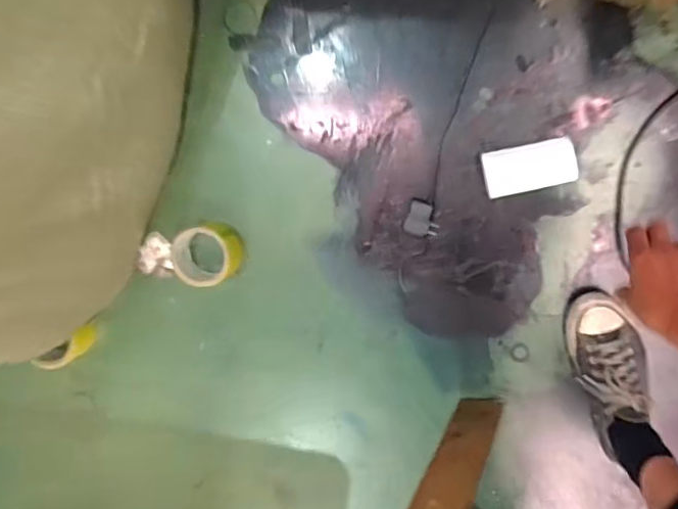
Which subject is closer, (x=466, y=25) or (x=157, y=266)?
(x=466, y=25)

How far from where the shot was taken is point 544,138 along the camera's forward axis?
831mm

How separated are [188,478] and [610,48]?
0.982 m

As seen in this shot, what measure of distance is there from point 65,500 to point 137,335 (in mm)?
328

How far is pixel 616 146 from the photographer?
82.1cm

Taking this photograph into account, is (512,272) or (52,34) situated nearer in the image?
(52,34)

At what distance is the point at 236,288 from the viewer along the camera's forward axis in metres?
1.006

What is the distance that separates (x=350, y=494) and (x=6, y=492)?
1.887 feet

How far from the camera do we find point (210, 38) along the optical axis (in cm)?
88.4

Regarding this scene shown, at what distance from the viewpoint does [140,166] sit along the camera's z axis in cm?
83.1

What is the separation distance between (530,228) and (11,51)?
0.676 meters

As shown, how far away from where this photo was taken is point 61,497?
1103mm

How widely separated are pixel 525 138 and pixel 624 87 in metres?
0.162

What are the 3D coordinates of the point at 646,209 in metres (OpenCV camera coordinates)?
(0.465, -0.068, 0.823)

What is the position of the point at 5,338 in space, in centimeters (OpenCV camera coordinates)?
(-44.0, 11.0, 87.2)

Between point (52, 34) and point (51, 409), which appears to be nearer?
point (52, 34)

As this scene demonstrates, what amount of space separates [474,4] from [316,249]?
0.449m

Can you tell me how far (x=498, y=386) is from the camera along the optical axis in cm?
93.0

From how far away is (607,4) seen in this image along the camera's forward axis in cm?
75.6

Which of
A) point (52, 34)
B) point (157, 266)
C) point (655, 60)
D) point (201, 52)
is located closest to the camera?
point (52, 34)

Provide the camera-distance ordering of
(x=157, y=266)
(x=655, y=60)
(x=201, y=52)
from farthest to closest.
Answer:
(x=157, y=266) → (x=201, y=52) → (x=655, y=60)

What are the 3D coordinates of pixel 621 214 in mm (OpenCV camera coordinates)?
(429, -61, 833)

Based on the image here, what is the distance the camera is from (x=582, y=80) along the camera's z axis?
0.800m
